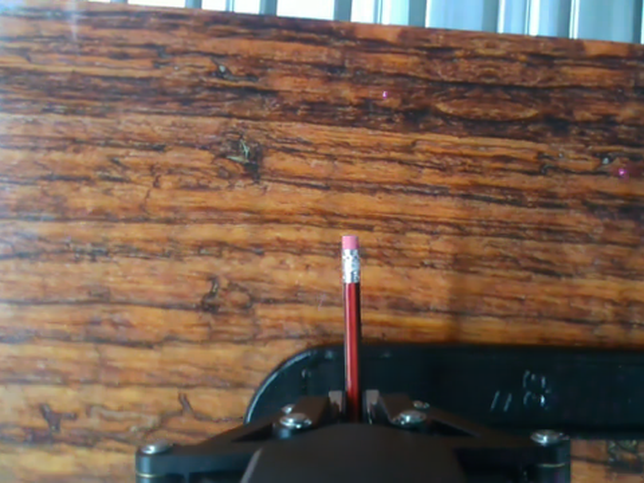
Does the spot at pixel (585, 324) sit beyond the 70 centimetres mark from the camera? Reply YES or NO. NO
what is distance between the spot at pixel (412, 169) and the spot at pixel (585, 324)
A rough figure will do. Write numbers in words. twelve centimetres
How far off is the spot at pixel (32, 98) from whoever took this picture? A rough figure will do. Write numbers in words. thirty-three centimetres
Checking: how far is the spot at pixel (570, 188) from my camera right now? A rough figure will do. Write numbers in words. thirty-one centimetres
